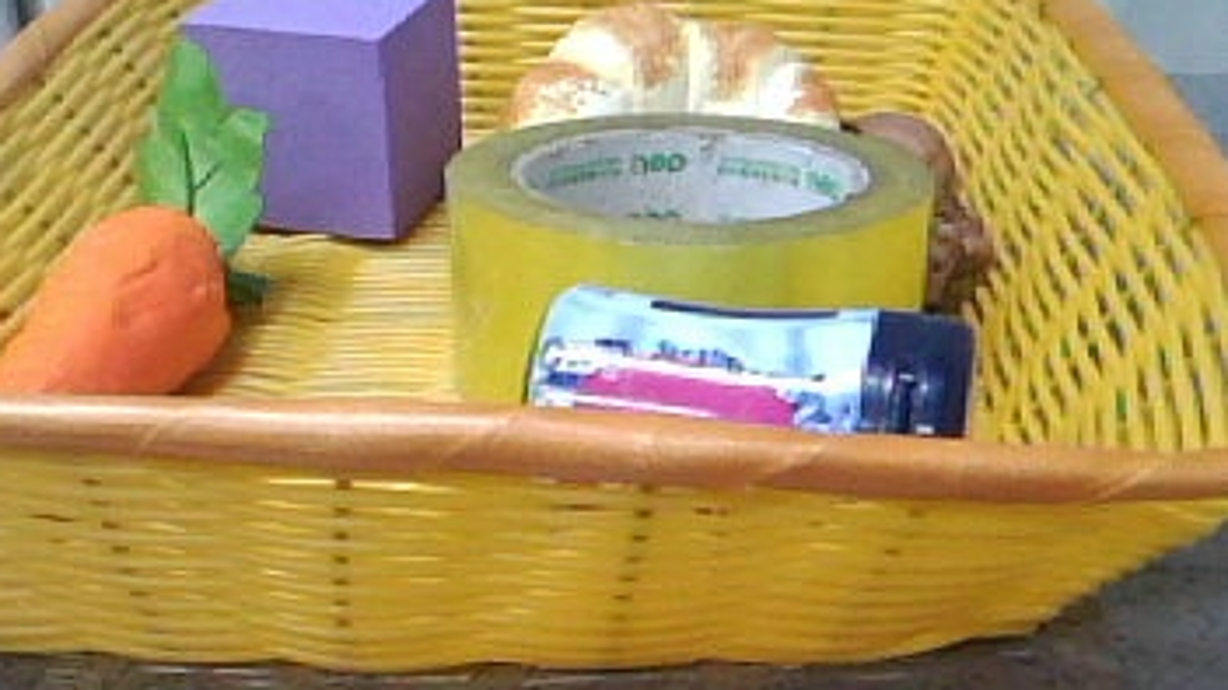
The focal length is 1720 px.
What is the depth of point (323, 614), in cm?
28.2
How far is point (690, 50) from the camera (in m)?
0.494
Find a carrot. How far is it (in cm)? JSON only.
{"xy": [117, 306], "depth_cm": 37.5}
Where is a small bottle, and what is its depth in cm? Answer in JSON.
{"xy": [753, 362], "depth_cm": 30.2}
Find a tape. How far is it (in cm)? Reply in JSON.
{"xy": [690, 250], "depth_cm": 34.5}
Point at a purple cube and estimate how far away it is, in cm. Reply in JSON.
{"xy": [327, 96], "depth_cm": 47.6}
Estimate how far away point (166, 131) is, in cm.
44.9
